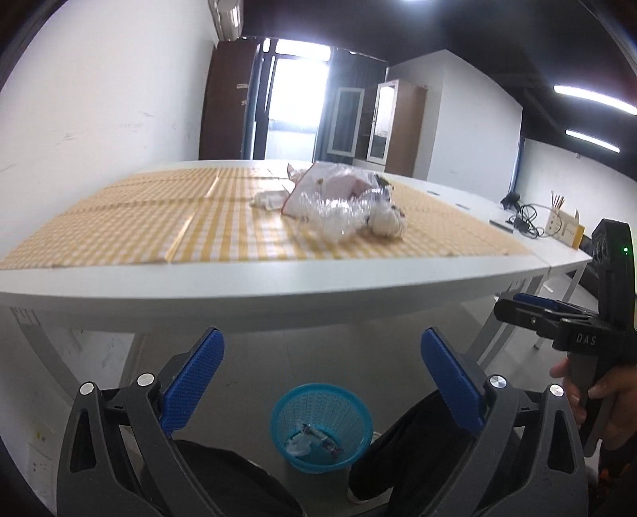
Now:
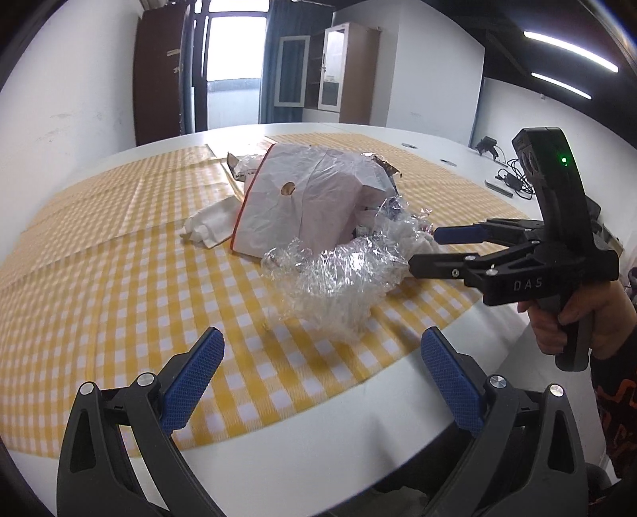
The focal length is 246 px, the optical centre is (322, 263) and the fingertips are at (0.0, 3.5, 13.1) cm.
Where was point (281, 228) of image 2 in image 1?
[312, 200]
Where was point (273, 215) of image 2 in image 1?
[309, 194]
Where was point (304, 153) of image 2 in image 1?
[333, 167]
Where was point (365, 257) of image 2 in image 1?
[349, 206]
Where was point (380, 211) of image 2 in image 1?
[366, 193]
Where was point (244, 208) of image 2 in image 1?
[293, 191]
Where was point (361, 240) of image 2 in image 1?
[351, 201]
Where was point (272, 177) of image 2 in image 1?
[312, 177]
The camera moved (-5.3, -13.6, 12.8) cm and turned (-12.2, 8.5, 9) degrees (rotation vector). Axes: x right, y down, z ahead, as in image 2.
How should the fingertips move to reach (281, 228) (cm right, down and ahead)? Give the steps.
Match in image 1: (312, 200)
Lens distortion: small
Without the rotation = (312, 200) rotated by (12.2, -8.5, -9) degrees = (257, 144)
Disparity in y = 144 − 228 = -84 px
Pixels from centre = 144 − 263 = -119 px
Depth = (focal length × move down − pixels from centre × move ahead) / disparity = (246 × (-13.6) − (-119) × 12.8) / (-84) = (-3345.6 − (-1523.2)) / (-84) = -1822.4 / (-84) = 21.7 cm
Right of the camera = (x − centre x) × depth / focal length = (281 − 322) × 21.7 / 246 = -3.6 cm
Down from the camera = (y − centre y) × depth / focal length = (228 − 263) × 21.7 / 246 = -3.1 cm
Offset = (right, down, depth) − fingertips = (-3.6, -3.1, 21.7) − (0.0, 3.5, 13.1) = (-3.6, -6.6, 8.6) cm
Between the fingers? no
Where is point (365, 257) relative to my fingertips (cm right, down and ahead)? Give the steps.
Match in image 1: (349, 206)
Lens distortion: small
Without the rotation = (349, 206) rotated by (12.2, -8.5, -9) degrees = (299, 146)
Disparity in y = 146 − 257 = -111 px
Pixels from centre = 146 − 263 = -117 px
Depth = (focal length × move down − pixels from centre × move ahead) / disparity = (246 × (-13.6) − (-117) × 12.8) / (-111) = (-3345.6 − (-1497.6)) / (-111) = -1848 / (-111) = 16.6 cm
Right of the camera = (x − centre x) × depth / focal length = (365 − 322) × 16.6 / 246 = 2.9 cm
Down from the camera = (y − centre y) × depth / focal length = (257 − 263) × 16.6 / 246 = -0.4 cm
Offset = (right, down, depth) − fingertips = (2.9, -0.4, 16.6) − (0.0, 3.5, 13.1) = (2.9, -3.9, 3.5) cm
Between the fingers? no
